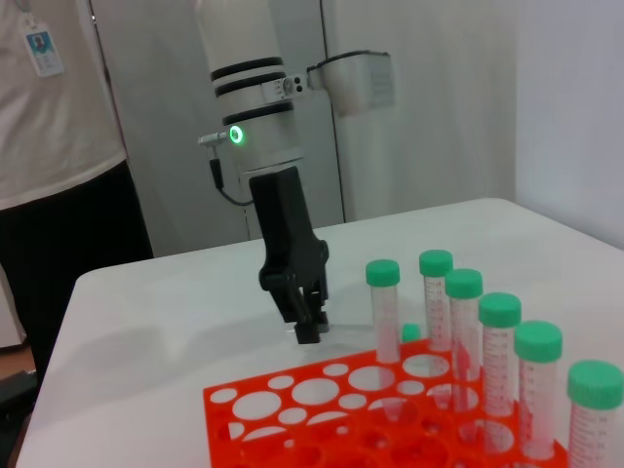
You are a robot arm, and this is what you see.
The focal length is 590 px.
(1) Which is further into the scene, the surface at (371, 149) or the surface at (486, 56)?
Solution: The surface at (371, 149).
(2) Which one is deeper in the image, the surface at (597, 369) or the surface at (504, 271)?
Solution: The surface at (504, 271).
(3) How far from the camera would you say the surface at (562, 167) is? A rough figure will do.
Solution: About 30 inches.
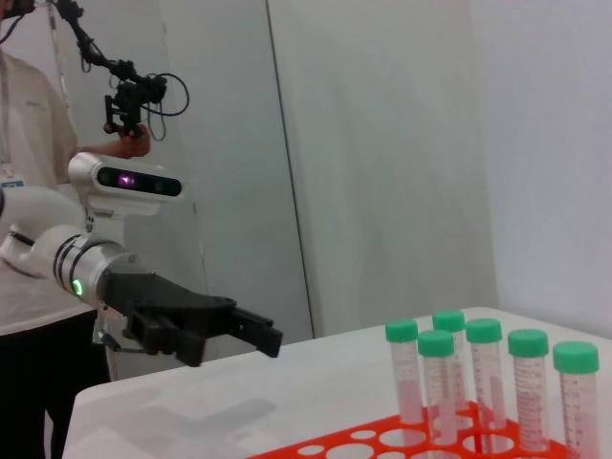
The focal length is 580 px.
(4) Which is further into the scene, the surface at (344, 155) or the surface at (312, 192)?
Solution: The surface at (312, 192).
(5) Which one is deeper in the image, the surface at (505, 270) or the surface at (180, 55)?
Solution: The surface at (180, 55).
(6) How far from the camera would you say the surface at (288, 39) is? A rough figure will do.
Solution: About 81 inches.
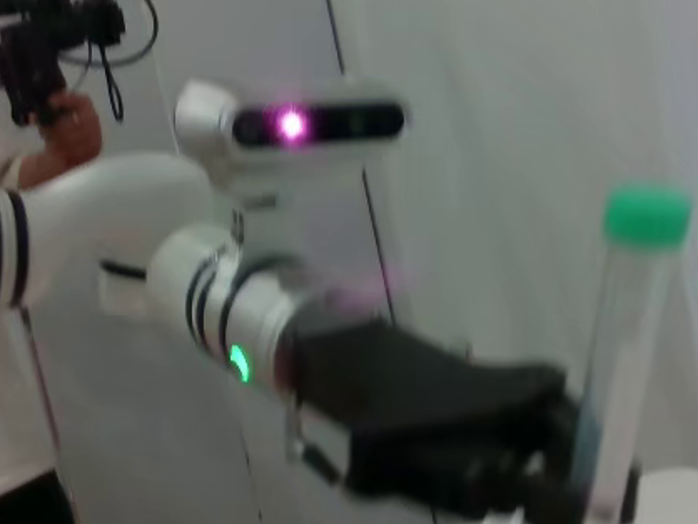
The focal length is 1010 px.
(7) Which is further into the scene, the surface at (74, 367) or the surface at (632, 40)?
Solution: The surface at (74, 367).
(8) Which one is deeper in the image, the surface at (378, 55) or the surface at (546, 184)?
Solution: The surface at (378, 55).
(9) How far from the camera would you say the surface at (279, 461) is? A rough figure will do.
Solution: About 87 inches.
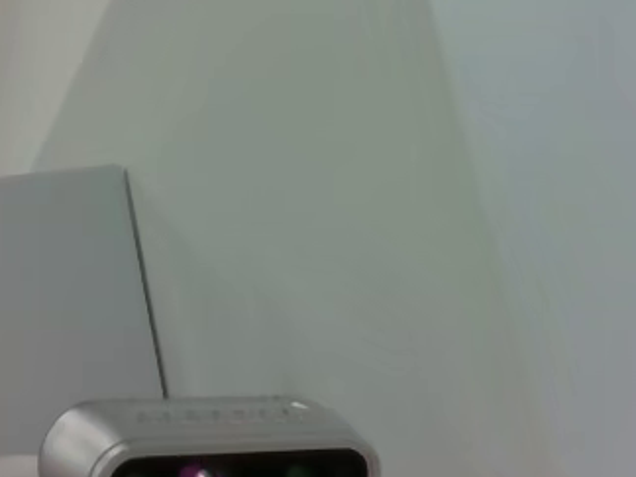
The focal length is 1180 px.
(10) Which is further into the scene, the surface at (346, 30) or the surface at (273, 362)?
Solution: The surface at (273, 362).
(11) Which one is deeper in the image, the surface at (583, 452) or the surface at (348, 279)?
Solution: The surface at (348, 279).
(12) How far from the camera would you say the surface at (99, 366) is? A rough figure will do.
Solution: About 88 inches.
